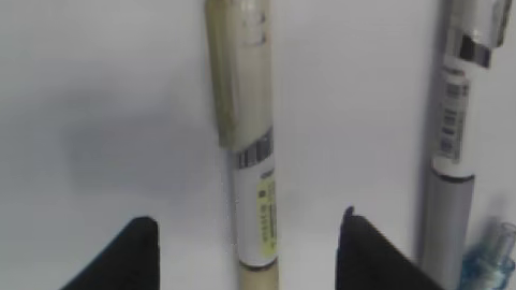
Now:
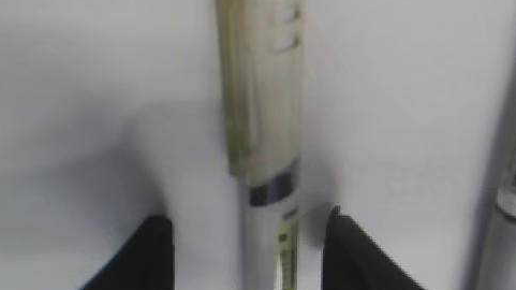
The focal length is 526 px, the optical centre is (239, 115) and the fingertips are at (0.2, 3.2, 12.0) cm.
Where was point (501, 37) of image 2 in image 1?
[419, 34]
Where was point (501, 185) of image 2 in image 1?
[433, 151]
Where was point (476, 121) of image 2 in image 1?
[408, 100]
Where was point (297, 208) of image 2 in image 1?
[272, 170]
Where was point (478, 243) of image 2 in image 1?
[423, 202]
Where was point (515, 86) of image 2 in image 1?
[435, 71]
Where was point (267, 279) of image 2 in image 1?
[251, 230]
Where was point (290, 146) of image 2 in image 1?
[263, 119]
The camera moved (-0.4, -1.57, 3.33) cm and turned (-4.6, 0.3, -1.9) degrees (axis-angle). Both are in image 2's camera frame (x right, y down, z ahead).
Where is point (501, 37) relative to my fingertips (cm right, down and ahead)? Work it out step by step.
Match in image 1: (419, 34)
Lens distortion: small
Without the rotation = (419, 34) rotated by (4.6, -0.3, 1.9) degrees = (422, -4)
Shift in x = 422 - 501 = -79 px
Pixels from centre = 422 - 239 = 183 px
Depth = (focal length · move right - pixels from centre · move ahead) / shift = (526 · (-0.4) - 183 · 3.33) / (-79) = (-210.4 - 609.39) / (-79) = -819.79 / (-79) = 10.4 cm
Right of the camera = (x - centre x) · depth / focal length = (501 - 239) · 10.4 / 526 = 5.2 cm
Down from the camera = (y - centre y) · depth / focal length = (37 - 115) · 10.4 / 526 = -1.5 cm
Offset = (right, down, depth) - fingertips = (5.2, -1.5, 10.4) - (0.2, 3.2, 12.0) = (5.0, -4.7, -1.6) cm
Between the fingers? no
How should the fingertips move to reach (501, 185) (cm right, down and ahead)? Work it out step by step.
Match in image 1: (433, 151)
Lens distortion: small
Without the rotation = (433, 151) rotated by (4.6, -0.3, 1.9) degrees = (429, 115)
Shift in x = 429 - 501 = -72 px
Pixels from centre = 429 - 239 = 190 px
Depth = (focal length · move right - pixels from centre · move ahead) / shift = (526 · (-0.4) - 190 · 3.33) / (-72) = (-210.4 - 632.7) / (-72) = -843.1 / (-72) = 11.7 cm
Right of the camera = (x - centre x) · depth / focal length = (501 - 239) · 11.7 / 526 = 5.8 cm
Down from the camera = (y - centre y) · depth / focal length = (185 - 115) · 11.7 / 526 = 1.6 cm
Offset = (right, down, depth) - fingertips = (5.8, 1.6, 11.7) - (0.2, 3.2, 12.0) = (5.6, -1.6, -0.3) cm
Between the fingers? no
